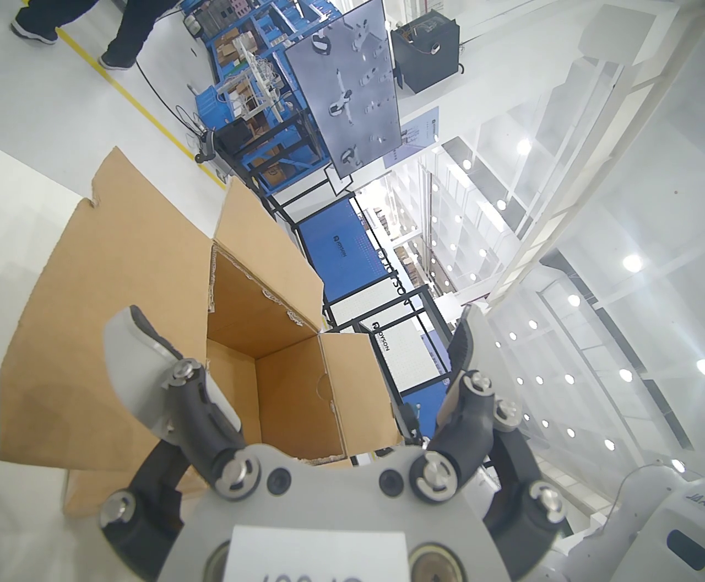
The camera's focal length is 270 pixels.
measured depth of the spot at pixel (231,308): 0.40 m
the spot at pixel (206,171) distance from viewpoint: 2.19 m
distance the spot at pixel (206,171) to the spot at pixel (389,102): 1.81 m
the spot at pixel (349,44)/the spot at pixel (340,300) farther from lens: the spot at pixel (340,300)
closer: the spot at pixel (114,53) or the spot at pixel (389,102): the spot at pixel (114,53)
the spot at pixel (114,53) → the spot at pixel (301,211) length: 2.53 m
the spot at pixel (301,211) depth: 3.82 m
